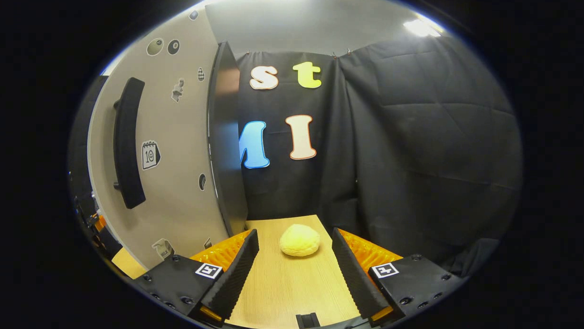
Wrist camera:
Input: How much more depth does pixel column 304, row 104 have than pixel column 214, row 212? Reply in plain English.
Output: 0.561 metres.
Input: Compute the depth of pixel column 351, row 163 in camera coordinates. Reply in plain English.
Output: Pixel column 351, row 163 sits about 0.887 metres away.
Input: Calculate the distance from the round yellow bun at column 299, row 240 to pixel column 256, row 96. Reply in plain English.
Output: Straight line: 0.888 metres.
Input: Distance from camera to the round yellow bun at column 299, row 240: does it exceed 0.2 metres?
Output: Yes.
